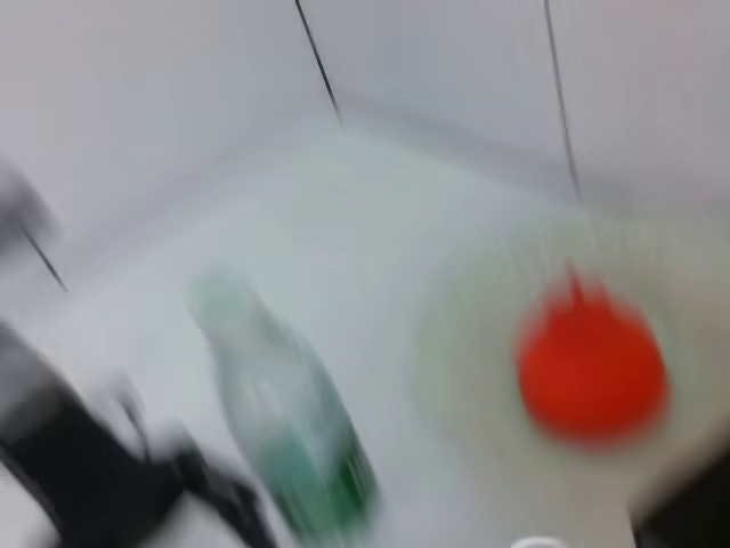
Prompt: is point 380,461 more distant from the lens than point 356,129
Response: no

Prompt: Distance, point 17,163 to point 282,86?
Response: ~12.5in

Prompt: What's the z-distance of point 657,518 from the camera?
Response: ~10.5in

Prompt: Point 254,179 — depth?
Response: ~35.3in

